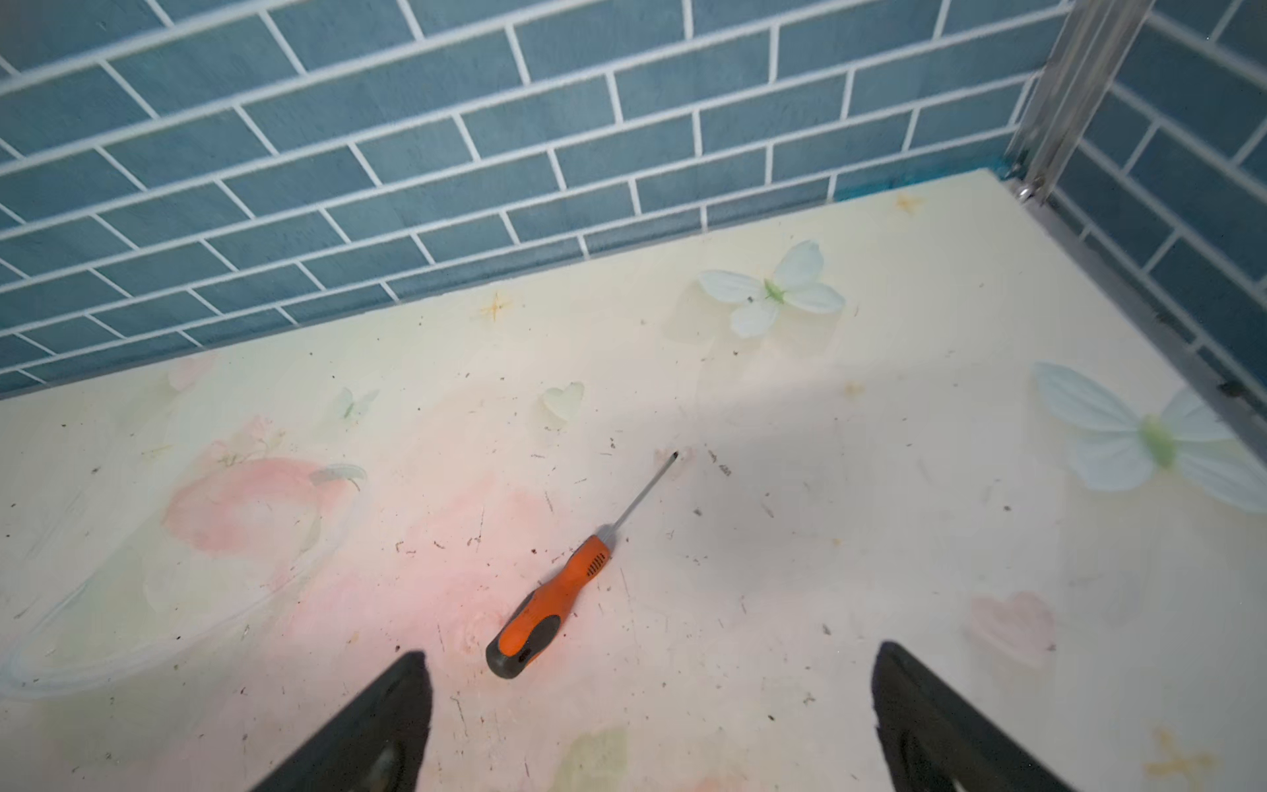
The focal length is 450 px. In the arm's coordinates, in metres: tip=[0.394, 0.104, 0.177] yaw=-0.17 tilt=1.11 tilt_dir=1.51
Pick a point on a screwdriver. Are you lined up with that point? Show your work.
Screwdriver: pixel (548, 602)
Where the gripper would land if it went straight down: (707, 711)
Gap right in the picture ≈ -0.084 m
Gap up in the picture ≈ 0.050 m
Picture right, in the arm's axes = (cos(yaw), sin(yaw)) = (cos(-0.17), sin(-0.17)) = (0.986, -0.169)
Picture up, in the arm's axes = (-sin(yaw), cos(yaw)) = (0.169, 0.986)
Move = gap right × picture right + gap up × picture up = -0.084 × (0.986, -0.169) + 0.050 × (0.169, 0.986) = (-0.074, 0.063) m
Goal = tip + move = (0.394, 0.104) + (-0.074, 0.063) = (0.320, 0.167) m
Length of the move = √((-0.074)² + 0.063²) = 0.097 m
Lined up (within 0.02 m)? 0.097 ≥ 0.02, so no
